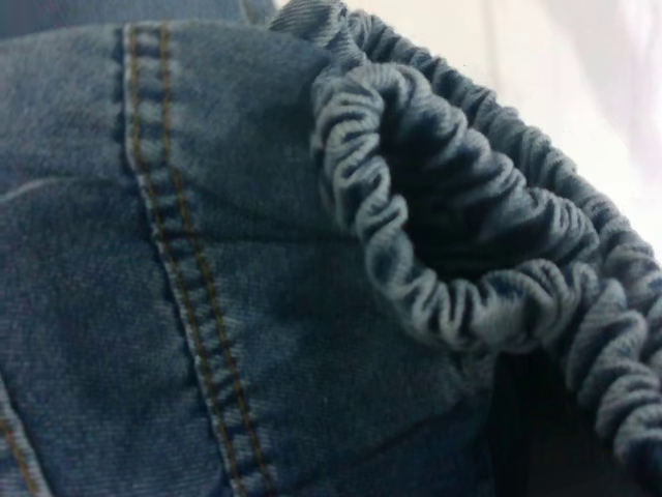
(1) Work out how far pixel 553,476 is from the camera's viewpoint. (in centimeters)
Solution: About 8 cm from the camera.
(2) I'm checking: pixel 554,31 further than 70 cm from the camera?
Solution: nope
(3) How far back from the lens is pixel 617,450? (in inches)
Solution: Around 4 in.
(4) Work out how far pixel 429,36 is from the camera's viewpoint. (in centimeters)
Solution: It's roughly 33 cm from the lens.
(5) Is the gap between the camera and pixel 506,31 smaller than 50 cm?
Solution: yep
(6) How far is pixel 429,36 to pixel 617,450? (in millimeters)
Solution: Best guess: 265 mm.
